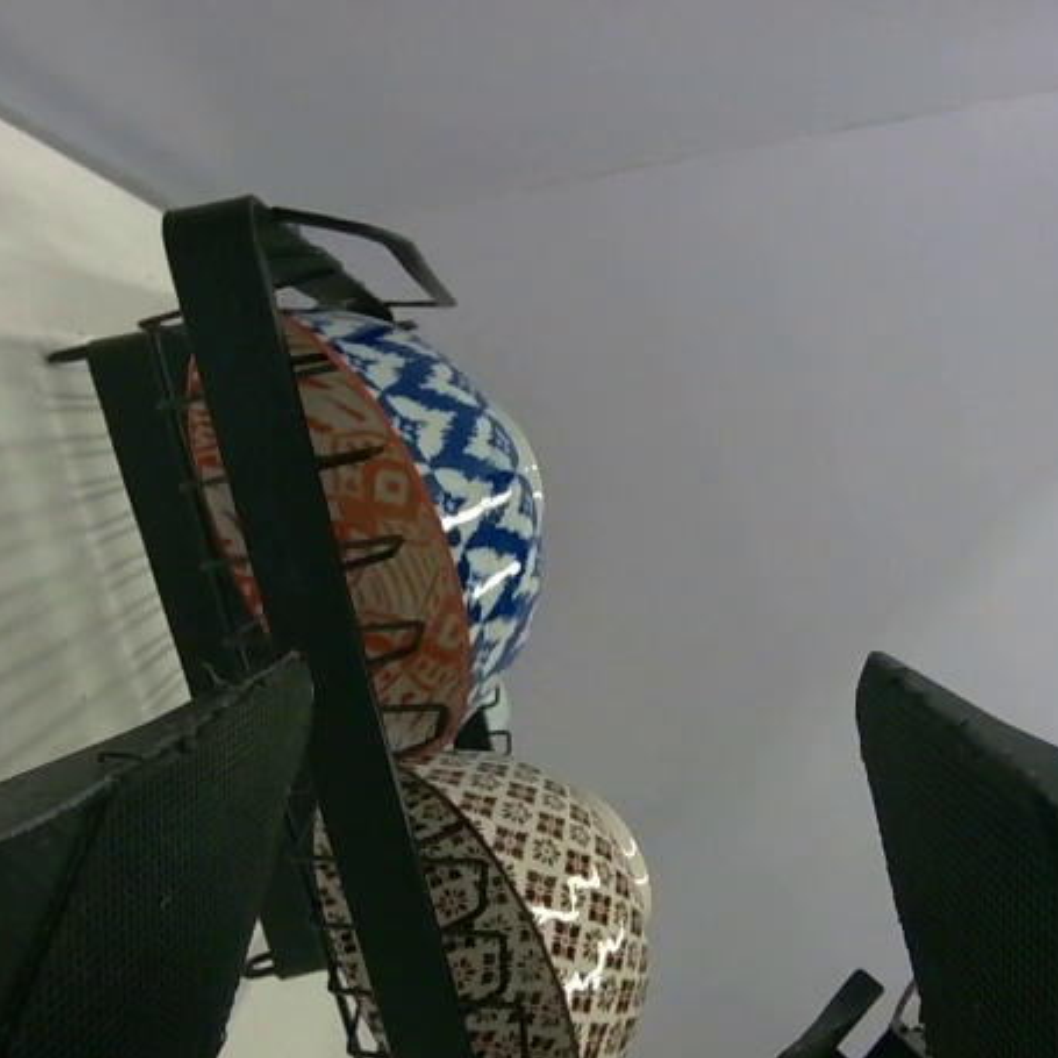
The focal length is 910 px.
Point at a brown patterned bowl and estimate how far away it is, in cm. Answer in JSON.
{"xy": [538, 894], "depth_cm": 20.9}
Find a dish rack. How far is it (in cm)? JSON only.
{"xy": [242, 254], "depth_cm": 18.0}
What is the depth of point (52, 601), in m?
0.296
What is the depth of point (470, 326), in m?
0.804
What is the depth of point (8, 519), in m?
0.279
